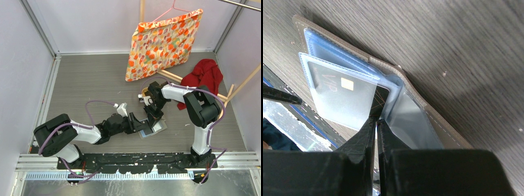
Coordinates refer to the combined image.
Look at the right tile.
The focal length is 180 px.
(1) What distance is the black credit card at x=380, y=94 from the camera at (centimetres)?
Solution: 11 centimetres.
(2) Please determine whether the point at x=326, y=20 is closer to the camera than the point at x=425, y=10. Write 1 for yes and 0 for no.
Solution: 0
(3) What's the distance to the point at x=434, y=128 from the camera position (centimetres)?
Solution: Its depth is about 10 centimetres.
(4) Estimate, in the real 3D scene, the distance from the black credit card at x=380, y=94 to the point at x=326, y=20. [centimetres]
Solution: That's roughly 6 centimetres.
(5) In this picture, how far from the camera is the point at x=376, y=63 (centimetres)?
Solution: I'd estimate 10 centimetres.
